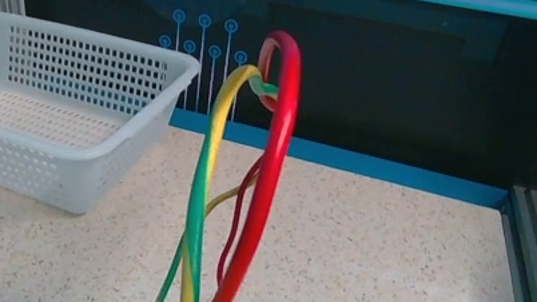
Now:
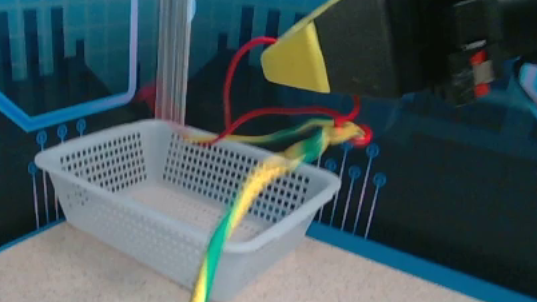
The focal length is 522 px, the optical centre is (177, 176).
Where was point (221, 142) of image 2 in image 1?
[68, 32]
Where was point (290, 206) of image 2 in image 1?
[150, 95]
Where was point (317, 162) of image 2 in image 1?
[175, 45]
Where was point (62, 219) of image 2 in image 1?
out of view
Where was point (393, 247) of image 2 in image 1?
[259, 126]
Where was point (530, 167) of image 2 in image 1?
[384, 30]
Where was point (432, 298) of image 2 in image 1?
[298, 174]
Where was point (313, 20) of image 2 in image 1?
moved
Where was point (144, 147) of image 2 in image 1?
out of view
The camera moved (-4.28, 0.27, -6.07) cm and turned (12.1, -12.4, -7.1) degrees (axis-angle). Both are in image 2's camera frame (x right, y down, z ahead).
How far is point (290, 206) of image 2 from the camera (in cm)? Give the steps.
Same point in image 1: (150, 95)
Lens distortion: small
Without the rotation = (150, 95) rotated by (-12.1, 12.4, 7.1) degrees = (267, 210)
Parallax in x = 267 - 290 = -23 px
Pixels from centre = 267 - 177 = 90 px
Depth = (focal length · move right - pixels from centre · move ahead) / parallax = (522 · (-4.28) - 90 · (-6.07)) / (-23) = (-2234.16 - (-546.3)) / (-23) = -1687.86 / (-23) = 73.4 cm
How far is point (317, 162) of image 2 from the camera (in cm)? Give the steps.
Same point in image 1: (175, 45)
Lens distortion: small
Without the rotation = (175, 45) rotated by (-12.1, 12.4, 7.1) degrees = (298, 164)
Parallax in x = 298 - 317 = -19 px
Pixels from centre = 298 - 177 = 121 px
Depth = (focal length · move right - pixels from centre · move ahead) / parallax = (522 · (-4.28) - 121 · (-6.07)) / (-19) = (-2234.16 - (-734.47)) / (-19) = -1499.69 / (-19) = 78.9 cm
